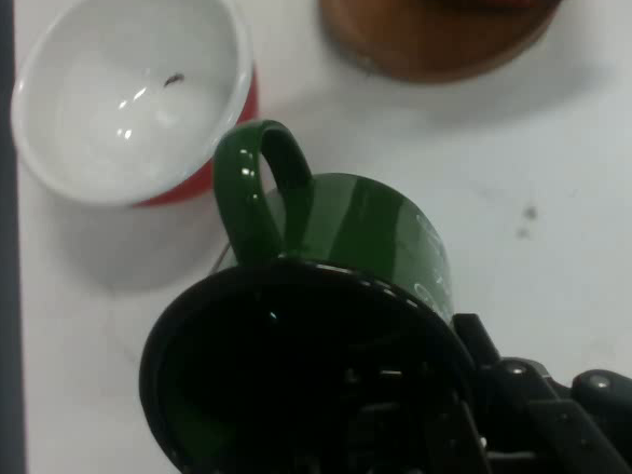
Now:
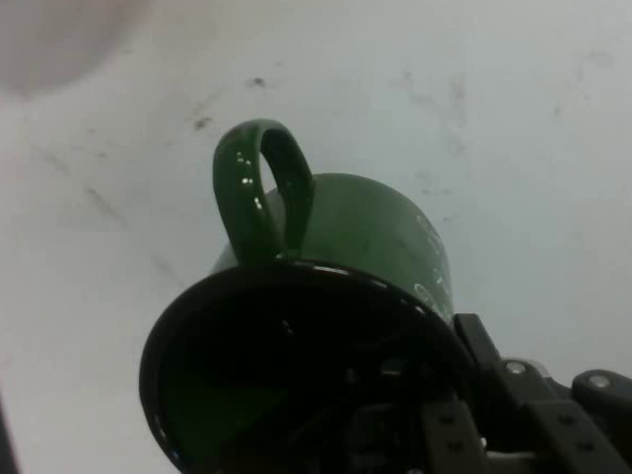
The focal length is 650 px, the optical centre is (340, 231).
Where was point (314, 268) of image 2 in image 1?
moved
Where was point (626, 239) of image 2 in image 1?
out of view
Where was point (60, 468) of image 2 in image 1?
out of view
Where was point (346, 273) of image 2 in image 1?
moved
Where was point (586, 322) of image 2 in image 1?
out of view
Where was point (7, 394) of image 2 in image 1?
out of view
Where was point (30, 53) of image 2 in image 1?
[129, 262]
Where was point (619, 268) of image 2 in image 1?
out of view
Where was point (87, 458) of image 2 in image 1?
out of view
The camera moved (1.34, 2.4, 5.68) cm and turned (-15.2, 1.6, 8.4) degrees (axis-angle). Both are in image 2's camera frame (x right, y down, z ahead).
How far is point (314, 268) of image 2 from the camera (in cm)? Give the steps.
In image 1: it moved, so can't triangulate
Depth by eye ≈ 13.0 cm
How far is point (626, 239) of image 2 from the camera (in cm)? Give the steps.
In image 1: out of view, so can't triangulate
Depth by eye ≈ 26.6 cm
